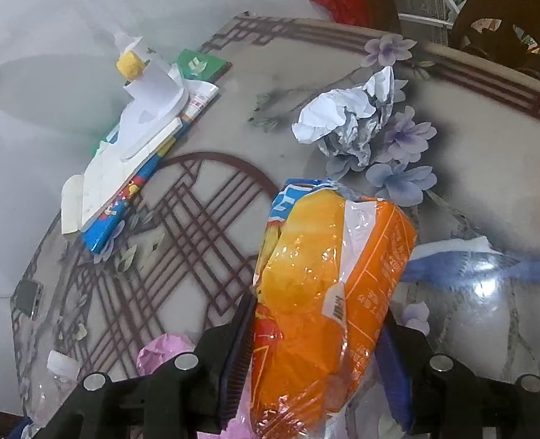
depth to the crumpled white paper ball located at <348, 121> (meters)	0.229
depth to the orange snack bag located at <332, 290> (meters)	0.095
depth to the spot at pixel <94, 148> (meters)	0.604
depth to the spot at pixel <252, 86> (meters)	0.403
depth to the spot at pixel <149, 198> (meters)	0.401
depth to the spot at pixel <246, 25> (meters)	0.538
